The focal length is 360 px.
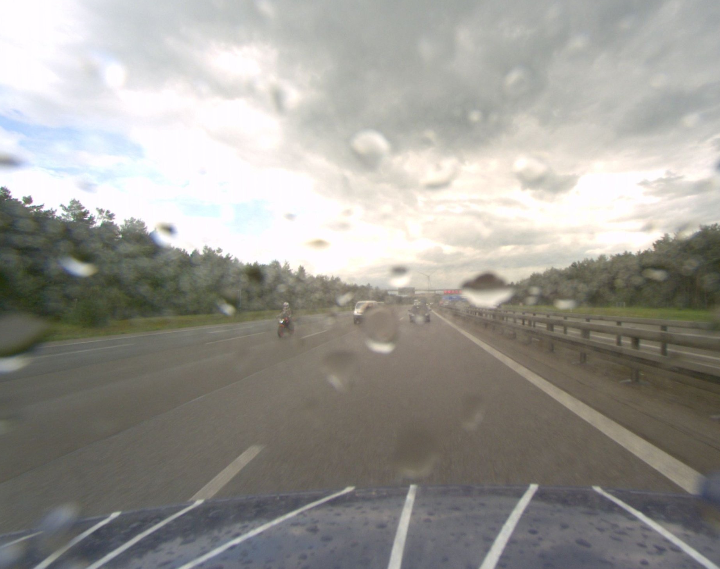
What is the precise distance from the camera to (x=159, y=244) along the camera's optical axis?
67.5 meters

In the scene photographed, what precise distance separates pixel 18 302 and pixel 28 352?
21.6 meters

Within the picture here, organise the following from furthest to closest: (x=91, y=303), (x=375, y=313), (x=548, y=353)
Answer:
(x=91, y=303)
(x=375, y=313)
(x=548, y=353)

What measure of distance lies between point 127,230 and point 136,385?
186 feet

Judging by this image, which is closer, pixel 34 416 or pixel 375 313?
pixel 34 416

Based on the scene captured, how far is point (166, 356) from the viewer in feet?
45.1

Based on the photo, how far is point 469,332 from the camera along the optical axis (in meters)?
17.6

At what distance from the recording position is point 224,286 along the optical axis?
64.9 metres

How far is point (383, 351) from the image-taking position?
12.0 meters

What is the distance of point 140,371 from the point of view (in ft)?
34.7

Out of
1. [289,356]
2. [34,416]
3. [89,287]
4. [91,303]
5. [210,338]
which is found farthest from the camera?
[89,287]

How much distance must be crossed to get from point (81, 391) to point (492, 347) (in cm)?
1093

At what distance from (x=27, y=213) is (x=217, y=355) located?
4772 centimetres

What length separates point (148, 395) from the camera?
754 cm

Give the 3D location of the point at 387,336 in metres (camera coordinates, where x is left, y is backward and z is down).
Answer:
(-1.49, -17.10, 2.57)

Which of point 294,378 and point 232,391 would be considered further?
point 294,378

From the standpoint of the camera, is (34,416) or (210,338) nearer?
(34,416)

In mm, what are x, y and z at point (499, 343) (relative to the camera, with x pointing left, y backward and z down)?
(-5369, -12748, 2248)

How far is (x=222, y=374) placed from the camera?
9.39m

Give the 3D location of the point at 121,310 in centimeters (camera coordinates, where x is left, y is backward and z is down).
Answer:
(2461, -4216, 297)

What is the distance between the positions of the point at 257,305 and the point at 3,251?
30861 mm

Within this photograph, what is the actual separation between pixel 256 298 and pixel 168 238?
15636 mm

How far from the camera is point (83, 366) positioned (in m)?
12.2
